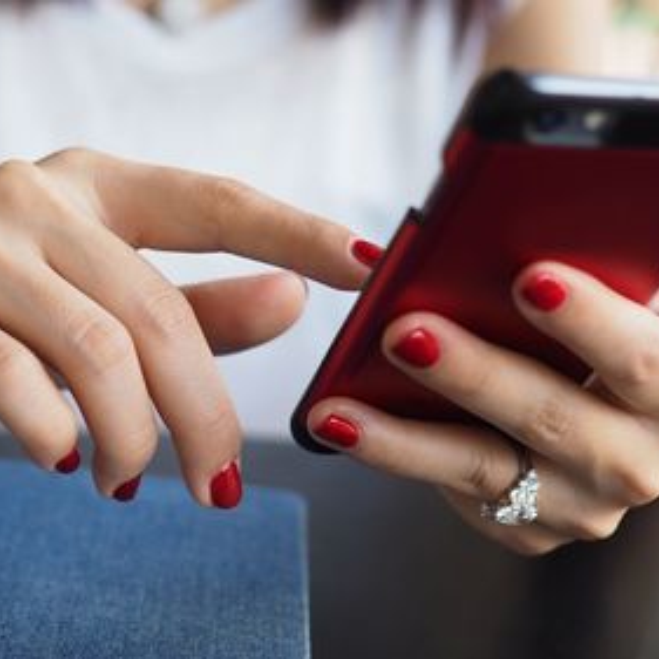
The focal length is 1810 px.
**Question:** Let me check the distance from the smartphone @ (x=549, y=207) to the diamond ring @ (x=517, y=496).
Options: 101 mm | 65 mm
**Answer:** 101 mm

